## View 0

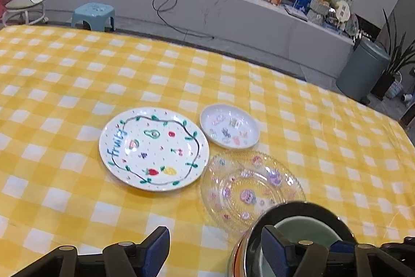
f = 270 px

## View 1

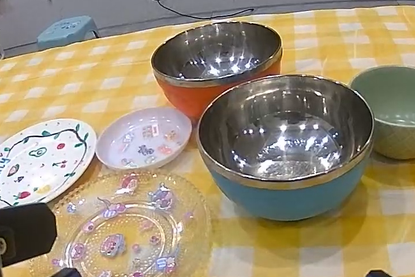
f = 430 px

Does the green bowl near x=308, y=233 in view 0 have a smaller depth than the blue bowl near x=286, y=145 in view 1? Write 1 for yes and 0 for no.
1
